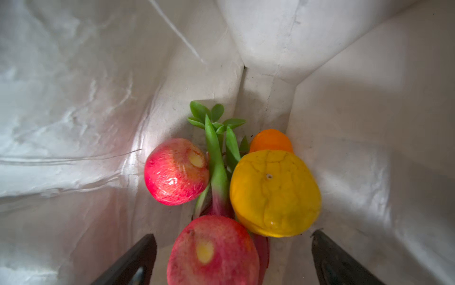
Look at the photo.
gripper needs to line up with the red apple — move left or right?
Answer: left
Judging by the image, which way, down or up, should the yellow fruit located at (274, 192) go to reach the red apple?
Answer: down
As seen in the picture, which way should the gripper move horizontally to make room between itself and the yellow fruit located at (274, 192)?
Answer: left
